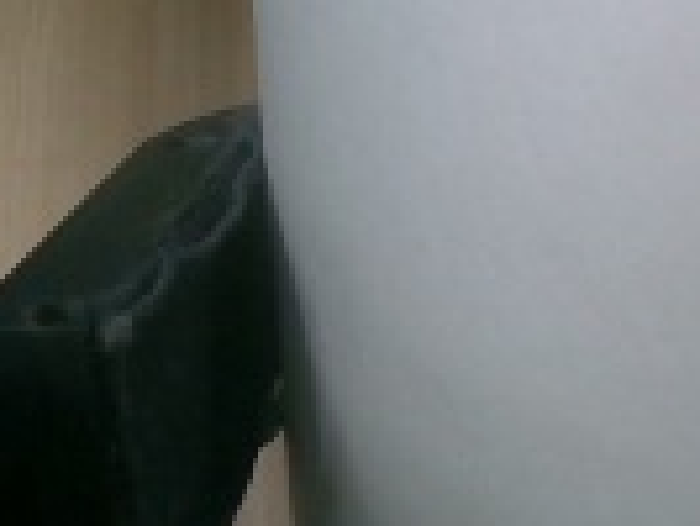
estimated depth of the surface at (481, 207): 0.07 metres
Euclidean distance the surface at (155, 165) to the surface at (481, 207): 0.03 metres
depth to the surface at (439, 249): 0.07 metres
